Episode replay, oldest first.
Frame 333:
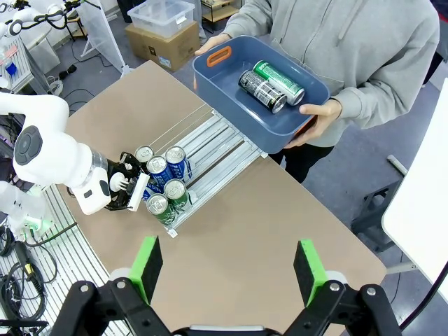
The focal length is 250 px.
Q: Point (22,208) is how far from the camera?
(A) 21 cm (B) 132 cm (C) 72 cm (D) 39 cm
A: C
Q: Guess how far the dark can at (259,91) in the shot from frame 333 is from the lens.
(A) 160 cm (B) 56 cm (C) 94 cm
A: B
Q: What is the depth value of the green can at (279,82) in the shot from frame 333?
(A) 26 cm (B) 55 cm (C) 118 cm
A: B
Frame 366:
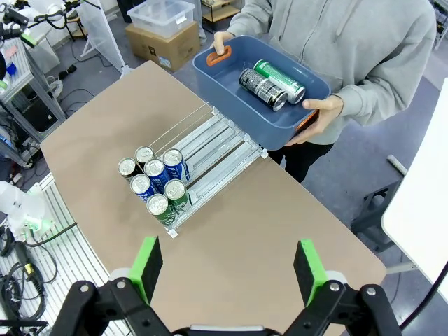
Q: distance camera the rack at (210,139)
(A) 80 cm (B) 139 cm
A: A
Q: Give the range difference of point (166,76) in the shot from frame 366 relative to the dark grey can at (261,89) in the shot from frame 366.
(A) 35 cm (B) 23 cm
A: A
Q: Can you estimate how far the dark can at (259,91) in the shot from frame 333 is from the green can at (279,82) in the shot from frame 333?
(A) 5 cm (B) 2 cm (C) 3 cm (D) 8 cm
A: A
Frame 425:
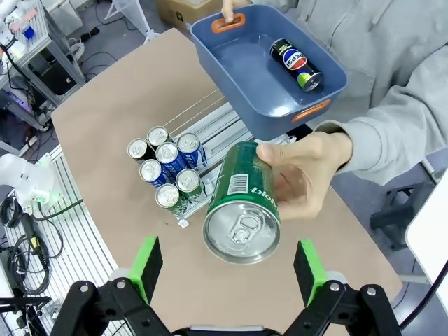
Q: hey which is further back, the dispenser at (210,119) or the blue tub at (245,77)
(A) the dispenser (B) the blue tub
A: A
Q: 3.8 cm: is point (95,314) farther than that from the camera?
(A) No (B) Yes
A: B
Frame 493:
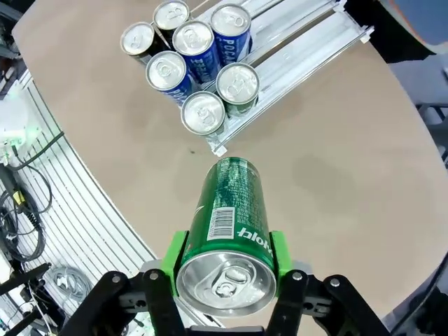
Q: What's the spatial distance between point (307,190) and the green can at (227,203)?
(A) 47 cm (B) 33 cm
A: B
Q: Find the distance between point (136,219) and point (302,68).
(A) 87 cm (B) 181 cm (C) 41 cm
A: C
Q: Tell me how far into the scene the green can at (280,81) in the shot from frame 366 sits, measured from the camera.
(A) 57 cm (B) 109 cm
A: A
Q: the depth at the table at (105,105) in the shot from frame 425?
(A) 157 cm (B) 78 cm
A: B
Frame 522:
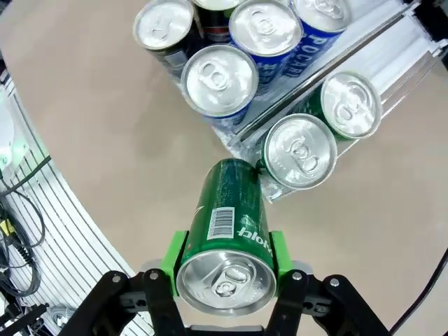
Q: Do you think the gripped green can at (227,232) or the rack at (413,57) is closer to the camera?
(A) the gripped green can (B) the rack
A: A
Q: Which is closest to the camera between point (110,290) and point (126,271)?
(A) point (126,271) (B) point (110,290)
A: B
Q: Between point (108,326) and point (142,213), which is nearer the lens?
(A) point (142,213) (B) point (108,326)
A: B
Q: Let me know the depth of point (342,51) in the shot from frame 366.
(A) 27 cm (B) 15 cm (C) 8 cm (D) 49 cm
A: D
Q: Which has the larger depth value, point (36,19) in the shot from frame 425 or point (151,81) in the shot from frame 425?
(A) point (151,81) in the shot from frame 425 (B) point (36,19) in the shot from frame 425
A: B
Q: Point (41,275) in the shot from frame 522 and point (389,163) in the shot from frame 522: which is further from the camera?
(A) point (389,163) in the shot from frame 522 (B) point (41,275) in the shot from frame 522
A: B
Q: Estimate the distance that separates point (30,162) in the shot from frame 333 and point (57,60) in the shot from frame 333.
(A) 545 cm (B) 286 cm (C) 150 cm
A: B
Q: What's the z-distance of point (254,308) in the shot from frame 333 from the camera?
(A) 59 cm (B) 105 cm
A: A
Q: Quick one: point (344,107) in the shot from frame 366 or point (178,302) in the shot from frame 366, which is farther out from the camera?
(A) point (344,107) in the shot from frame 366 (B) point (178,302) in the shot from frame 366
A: B
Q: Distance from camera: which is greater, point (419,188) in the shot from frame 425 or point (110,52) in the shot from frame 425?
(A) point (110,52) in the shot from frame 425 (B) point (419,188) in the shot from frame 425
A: A
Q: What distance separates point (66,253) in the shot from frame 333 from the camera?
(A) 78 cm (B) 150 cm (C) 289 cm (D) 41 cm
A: A
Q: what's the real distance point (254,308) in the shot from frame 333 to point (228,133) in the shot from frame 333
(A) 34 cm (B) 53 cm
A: B
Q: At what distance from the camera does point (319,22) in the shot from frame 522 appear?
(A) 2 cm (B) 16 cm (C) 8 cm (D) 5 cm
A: B
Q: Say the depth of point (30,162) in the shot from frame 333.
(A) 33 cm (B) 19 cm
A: A
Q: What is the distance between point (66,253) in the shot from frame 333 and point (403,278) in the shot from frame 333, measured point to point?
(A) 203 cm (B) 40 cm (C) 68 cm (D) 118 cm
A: A
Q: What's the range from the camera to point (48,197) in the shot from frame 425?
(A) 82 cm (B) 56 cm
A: A
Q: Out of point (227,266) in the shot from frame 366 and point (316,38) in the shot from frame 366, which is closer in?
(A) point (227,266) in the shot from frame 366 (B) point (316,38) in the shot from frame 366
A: B
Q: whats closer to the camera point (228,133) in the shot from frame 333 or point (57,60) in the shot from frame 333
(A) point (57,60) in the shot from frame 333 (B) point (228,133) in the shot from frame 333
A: B
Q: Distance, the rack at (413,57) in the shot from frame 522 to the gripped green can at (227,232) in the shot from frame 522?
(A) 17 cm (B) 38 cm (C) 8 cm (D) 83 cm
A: B
